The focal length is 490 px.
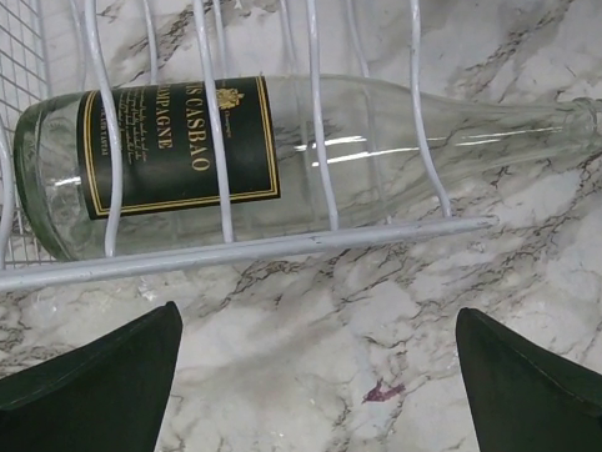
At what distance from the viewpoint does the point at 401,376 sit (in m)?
0.302

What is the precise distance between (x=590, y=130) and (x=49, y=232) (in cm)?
32.0

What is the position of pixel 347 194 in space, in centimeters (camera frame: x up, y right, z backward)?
(1.9, 2.9, -30.2)

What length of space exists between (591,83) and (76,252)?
32.5 centimetres

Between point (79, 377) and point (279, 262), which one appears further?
point (279, 262)

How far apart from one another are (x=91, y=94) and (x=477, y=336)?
0.193 meters

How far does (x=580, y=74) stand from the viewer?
0.316 metres

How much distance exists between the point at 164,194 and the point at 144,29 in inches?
5.73

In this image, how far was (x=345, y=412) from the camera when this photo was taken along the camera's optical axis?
30.0 centimetres

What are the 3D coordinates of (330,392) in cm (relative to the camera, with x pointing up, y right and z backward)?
(-10.4, 1.8, -30.0)

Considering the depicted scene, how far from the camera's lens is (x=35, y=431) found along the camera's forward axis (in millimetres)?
81

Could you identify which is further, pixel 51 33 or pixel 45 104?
pixel 51 33

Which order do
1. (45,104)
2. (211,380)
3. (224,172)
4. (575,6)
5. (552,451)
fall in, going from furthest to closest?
(575,6) > (211,380) > (45,104) > (224,172) > (552,451)

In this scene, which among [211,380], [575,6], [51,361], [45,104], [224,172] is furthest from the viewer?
[575,6]

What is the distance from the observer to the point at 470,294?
0.306 m

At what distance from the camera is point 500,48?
31.5 centimetres

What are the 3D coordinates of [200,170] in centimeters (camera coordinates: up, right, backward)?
(2.3, -4.2, -21.1)

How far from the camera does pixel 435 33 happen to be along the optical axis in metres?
0.314

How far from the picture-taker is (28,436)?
8.0cm

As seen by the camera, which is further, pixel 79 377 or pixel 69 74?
pixel 69 74

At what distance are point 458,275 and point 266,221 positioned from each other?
127 millimetres

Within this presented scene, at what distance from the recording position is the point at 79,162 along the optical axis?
0.685 ft

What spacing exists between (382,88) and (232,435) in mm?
235
